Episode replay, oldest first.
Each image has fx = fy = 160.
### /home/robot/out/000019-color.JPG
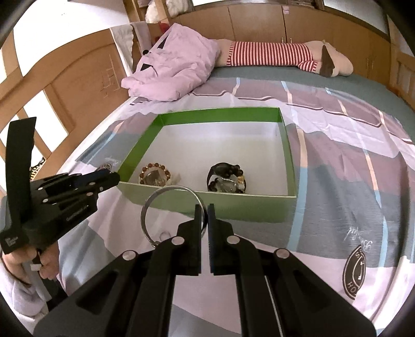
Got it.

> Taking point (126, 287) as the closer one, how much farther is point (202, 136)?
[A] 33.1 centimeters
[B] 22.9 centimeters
A
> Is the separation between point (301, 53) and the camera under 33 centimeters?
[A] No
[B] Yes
A
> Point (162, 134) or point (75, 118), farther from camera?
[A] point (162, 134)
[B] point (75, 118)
B
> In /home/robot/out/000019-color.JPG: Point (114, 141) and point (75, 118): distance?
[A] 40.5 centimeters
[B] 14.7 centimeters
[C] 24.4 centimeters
C
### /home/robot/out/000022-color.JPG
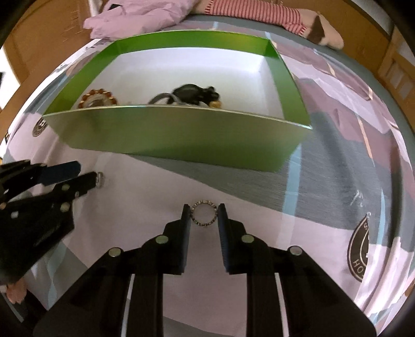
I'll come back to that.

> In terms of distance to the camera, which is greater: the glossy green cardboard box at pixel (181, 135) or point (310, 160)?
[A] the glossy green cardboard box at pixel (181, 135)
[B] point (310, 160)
B
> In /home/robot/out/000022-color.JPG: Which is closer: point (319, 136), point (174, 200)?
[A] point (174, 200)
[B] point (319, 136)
A
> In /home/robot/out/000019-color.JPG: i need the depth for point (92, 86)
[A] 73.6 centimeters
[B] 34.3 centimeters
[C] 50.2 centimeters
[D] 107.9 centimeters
C
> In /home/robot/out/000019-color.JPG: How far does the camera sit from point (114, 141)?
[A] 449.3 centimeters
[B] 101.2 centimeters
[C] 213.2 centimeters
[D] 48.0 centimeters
D
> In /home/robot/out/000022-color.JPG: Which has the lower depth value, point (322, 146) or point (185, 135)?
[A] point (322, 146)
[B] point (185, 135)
B
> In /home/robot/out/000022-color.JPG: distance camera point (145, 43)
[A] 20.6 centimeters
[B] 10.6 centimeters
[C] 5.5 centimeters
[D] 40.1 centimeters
A
